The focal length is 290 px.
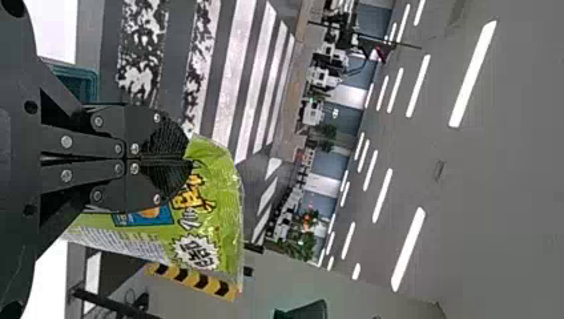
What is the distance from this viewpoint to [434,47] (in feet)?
17.767

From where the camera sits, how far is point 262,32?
3803 millimetres

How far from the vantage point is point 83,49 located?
134.5cm

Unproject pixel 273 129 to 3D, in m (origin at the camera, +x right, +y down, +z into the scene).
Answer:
(-0.191, -0.624, 6.295)

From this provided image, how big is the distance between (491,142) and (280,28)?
334.8 cm

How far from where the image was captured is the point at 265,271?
277.4 centimetres

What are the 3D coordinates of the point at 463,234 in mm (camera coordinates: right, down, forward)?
(1748, 738, 2758)

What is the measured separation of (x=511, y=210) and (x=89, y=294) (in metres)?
2.969

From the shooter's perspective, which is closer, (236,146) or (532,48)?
(532,48)

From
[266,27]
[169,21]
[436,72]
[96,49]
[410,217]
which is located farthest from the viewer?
[436,72]

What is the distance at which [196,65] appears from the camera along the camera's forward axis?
2382 millimetres

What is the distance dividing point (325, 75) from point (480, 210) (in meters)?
6.936

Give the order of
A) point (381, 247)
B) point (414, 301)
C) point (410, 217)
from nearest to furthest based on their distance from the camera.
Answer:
point (414, 301), point (410, 217), point (381, 247)

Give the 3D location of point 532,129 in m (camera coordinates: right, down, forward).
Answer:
(1.941, -0.222, 2.214)

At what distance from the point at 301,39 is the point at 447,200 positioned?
433.5cm

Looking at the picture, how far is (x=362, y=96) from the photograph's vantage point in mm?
14428

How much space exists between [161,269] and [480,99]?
3674 mm

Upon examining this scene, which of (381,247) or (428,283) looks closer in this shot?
(428,283)

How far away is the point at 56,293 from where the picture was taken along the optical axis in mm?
590

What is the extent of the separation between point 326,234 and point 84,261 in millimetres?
13467

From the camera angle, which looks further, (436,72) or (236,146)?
(436,72)

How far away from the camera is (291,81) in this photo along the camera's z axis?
21.746ft

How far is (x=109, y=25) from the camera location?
1.451 metres
